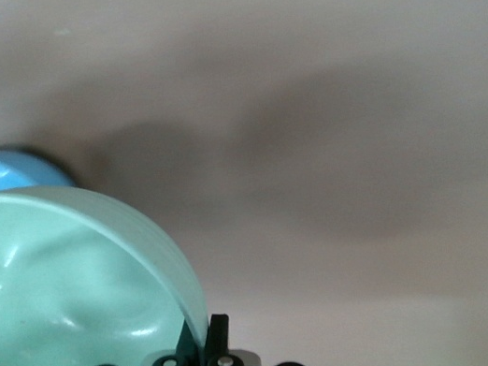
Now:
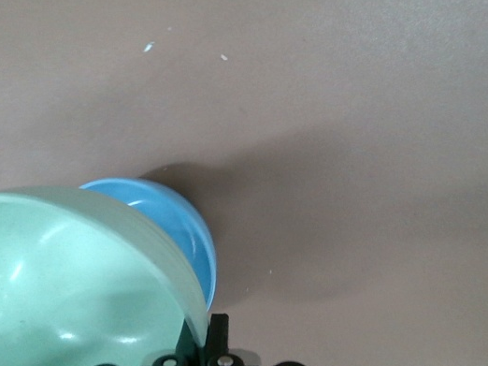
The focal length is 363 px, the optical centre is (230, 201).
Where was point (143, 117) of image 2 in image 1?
[2, 87]
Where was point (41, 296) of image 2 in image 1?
out of view
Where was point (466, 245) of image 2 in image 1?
[296, 208]
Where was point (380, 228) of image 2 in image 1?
[222, 192]
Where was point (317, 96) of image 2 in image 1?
[148, 71]
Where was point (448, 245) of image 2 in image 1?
[281, 208]
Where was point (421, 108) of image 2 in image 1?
[242, 84]
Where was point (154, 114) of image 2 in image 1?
[11, 85]
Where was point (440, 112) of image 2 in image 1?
[260, 89]
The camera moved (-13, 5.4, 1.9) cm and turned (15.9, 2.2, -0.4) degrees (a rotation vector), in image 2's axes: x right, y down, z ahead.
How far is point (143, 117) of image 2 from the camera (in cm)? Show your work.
Same point in image 1: (2, 87)
Lens distortion: small
With the camera's turn undone = (2, 87) rotated by (-15.9, -2.2, 0.4) degrees = (-6, 188)
Shift in x = -6 - 143 = -149 px
Pixels from centre = -6 - 230 = -236 px
Depth = (focal length × move right - pixels from centre × move ahead) / shift = (363 × (-13) - (-236) × 1.9) / (-149) = (-4719 - (-448.4)) / (-149) = -4270.6 / (-149) = 28.7 cm
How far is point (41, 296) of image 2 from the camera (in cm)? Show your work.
Same point in image 1: out of view, so can't triangulate
Estimated depth ≈ 18.2 cm
